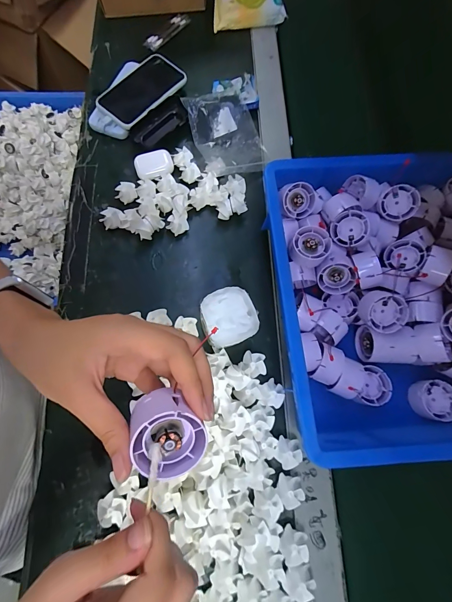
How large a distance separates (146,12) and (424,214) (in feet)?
2.07

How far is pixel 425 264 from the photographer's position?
39.5 centimetres

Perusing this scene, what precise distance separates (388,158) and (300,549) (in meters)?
0.49

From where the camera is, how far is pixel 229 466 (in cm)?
36.1

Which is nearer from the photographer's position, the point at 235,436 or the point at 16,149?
the point at 235,436

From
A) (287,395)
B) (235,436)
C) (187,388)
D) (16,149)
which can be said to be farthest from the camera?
(16,149)

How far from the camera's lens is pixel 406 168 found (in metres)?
0.43

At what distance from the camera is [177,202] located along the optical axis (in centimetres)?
43.2

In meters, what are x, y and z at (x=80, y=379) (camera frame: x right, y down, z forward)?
(-0.095, 0.050, 0.192)

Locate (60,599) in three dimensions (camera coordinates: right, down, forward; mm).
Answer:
(-88, 157, 164)

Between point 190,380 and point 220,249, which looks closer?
point 190,380

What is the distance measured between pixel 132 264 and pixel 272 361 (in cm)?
24.0

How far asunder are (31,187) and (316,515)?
781 millimetres

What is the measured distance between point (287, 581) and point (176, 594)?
24.8 centimetres

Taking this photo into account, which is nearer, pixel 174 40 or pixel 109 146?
pixel 109 146

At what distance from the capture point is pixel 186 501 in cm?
33.0

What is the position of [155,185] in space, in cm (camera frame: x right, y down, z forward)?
(-11.3, -18.3, 45.3)

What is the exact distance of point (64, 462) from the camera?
0.36 m

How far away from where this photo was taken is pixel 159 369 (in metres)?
0.22

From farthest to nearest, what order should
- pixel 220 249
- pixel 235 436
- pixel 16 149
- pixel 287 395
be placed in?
pixel 16 149 > pixel 220 249 > pixel 287 395 > pixel 235 436

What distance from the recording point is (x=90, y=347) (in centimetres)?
18.8

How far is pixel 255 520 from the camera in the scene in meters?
0.34

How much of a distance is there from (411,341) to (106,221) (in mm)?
435
